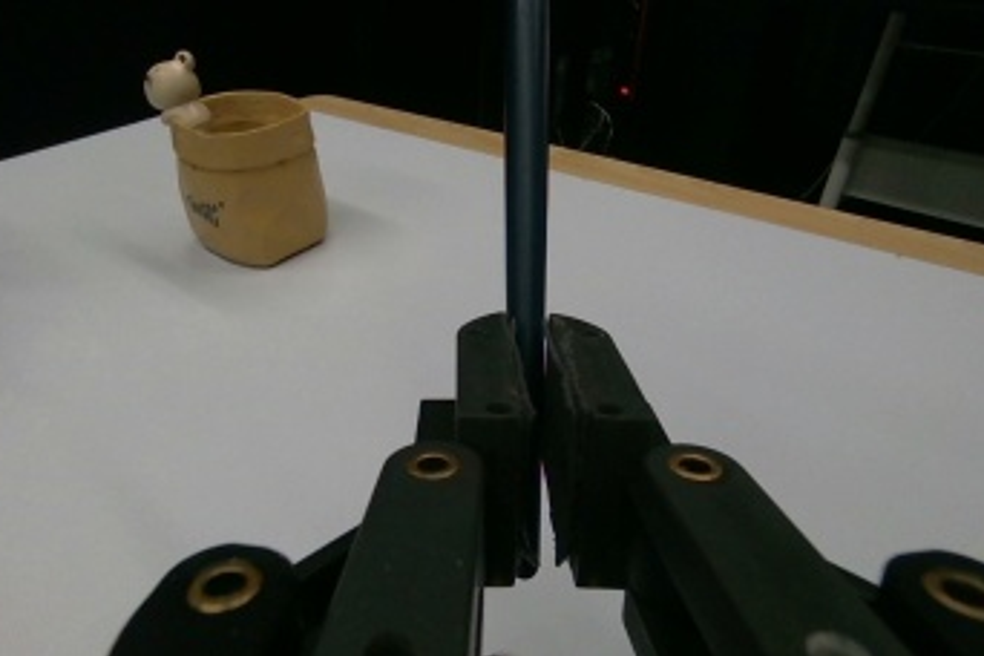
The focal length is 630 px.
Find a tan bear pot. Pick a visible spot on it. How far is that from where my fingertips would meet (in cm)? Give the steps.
Where the fingertips would meet: pixel (522, 381), depth ≈ 11.2 cm
Tan bear pot: pixel (251, 191), depth ≈ 32.5 cm
Ahead = object depth − fingertip depth = 32.5 − 11.2 = 21.3 cm
Right of the fingertips ≈ -12.4 cm
Down from the fingertips ≈ -8.6 cm
Distance = √(ahead² + right² + down²) = √(21.3² + (-12.4)² + (-8.6)²) = 26.1 cm
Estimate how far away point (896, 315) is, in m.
0.303
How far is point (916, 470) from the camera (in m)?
0.224
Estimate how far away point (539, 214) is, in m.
0.092
